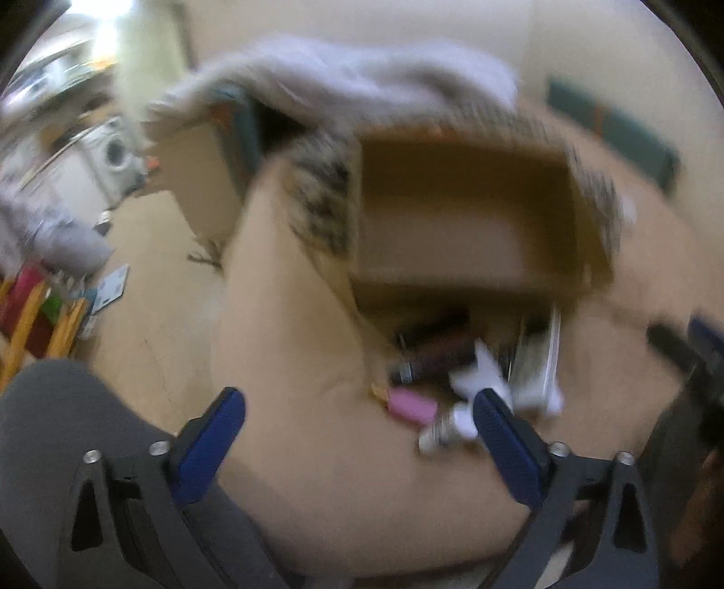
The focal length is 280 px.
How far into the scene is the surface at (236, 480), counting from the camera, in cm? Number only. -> 20.5
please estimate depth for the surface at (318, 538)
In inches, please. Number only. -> 6.9
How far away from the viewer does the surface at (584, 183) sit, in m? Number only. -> 0.382
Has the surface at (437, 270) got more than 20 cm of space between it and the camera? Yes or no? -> yes
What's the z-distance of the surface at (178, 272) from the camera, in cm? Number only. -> 107.0
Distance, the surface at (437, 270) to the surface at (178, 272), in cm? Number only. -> 118.2
